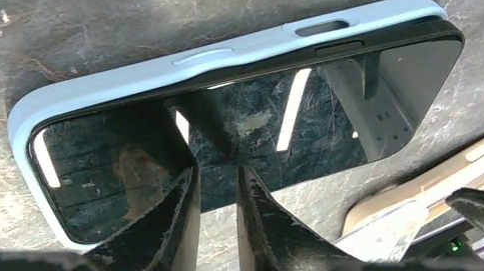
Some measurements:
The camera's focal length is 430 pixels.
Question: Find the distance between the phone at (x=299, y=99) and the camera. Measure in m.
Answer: 0.139

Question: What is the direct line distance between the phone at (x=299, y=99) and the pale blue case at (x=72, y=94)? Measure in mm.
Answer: 69

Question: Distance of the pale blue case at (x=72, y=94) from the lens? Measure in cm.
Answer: 11.4

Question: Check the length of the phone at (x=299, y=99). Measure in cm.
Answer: 14.2

